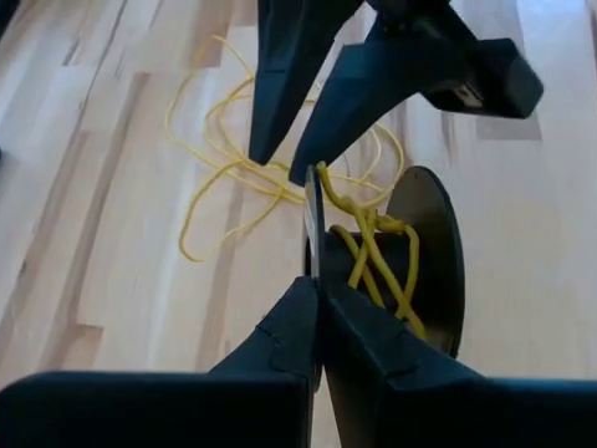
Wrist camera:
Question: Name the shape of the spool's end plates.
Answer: Round, flat discs

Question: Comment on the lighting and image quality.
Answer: The wooden surface is brightly lit, while the gripper is so dark that little detail shows on it, and the image is a bit soft.

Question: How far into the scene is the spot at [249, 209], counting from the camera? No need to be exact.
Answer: 319 millimetres

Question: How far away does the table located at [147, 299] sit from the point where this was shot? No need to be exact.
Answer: 295 millimetres

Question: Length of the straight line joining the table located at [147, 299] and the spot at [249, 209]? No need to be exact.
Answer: 104 millimetres

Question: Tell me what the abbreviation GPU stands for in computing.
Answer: Graphics processing unit

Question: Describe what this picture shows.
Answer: Dark gripper fingers are at a black spool with yellow cord on it, while more of the cord lies in loose loops on a light wooden surface.

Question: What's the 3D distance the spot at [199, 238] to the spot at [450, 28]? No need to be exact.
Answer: 220 millimetres

